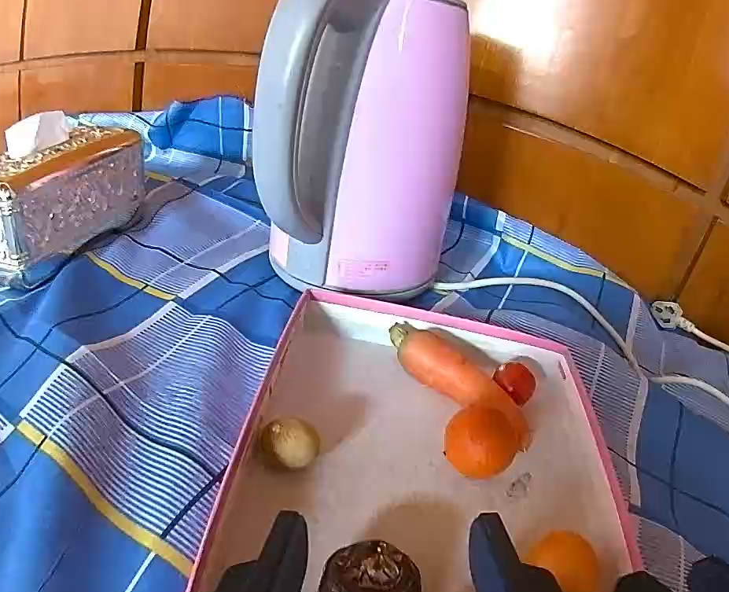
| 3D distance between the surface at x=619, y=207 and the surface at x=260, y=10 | 49 cm |
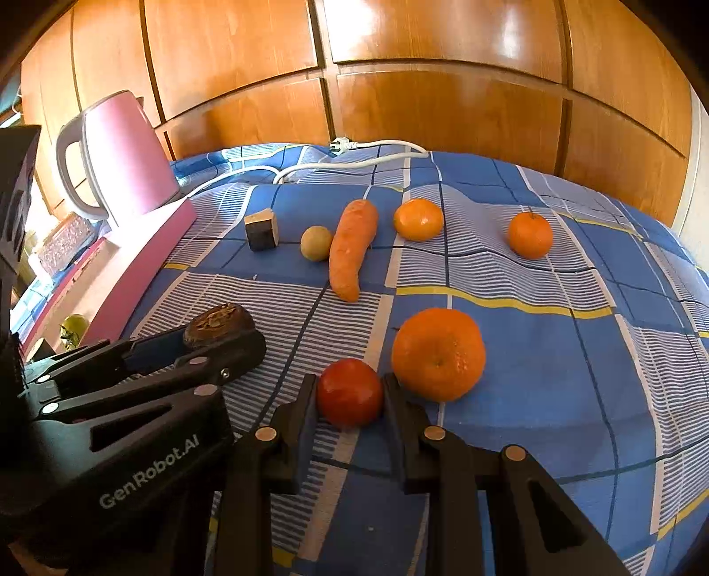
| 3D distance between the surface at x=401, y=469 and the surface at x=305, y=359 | 8 cm |
